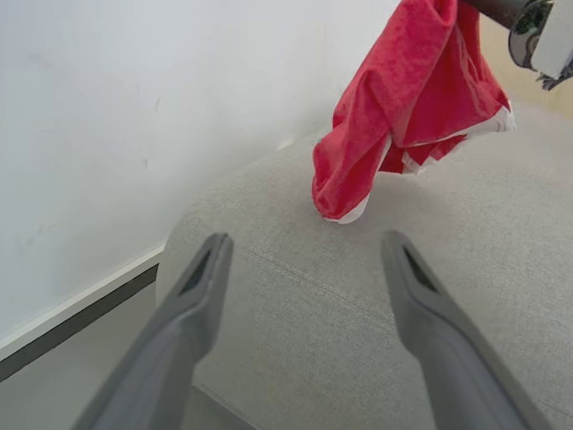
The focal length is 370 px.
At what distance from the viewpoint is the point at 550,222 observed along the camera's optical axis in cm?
42.8

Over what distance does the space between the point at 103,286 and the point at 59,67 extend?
1.225ft

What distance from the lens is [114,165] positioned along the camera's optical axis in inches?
23.25

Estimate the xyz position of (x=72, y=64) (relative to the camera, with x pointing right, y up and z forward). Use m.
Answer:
(-0.274, 0.193, 0.472)

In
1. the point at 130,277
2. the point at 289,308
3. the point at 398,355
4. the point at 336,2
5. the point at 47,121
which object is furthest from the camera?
the point at 336,2

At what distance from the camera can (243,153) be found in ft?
2.869

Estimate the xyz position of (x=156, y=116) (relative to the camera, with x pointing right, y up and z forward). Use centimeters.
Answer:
(-21.6, 16.5, 62.2)

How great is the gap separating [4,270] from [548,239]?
686 mm

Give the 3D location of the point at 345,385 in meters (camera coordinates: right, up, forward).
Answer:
(0.054, -0.156, 0.335)

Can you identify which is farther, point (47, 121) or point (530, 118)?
point (530, 118)

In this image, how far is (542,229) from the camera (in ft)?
1.362

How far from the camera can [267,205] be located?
41.9 centimetres

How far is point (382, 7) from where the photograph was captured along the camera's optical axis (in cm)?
121.5

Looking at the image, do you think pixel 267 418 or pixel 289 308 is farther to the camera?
pixel 267 418

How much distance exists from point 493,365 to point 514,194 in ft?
1.593

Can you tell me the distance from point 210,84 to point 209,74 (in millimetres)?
21

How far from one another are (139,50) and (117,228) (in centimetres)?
29.4

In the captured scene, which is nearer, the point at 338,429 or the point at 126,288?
the point at 338,429

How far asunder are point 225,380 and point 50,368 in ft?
1.131

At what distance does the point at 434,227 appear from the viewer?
0.397 metres

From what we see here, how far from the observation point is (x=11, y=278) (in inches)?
20.29

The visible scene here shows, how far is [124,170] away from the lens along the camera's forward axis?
0.609m

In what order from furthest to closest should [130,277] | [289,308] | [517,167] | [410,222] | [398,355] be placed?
1. [130,277]
2. [517,167]
3. [410,222]
4. [289,308]
5. [398,355]
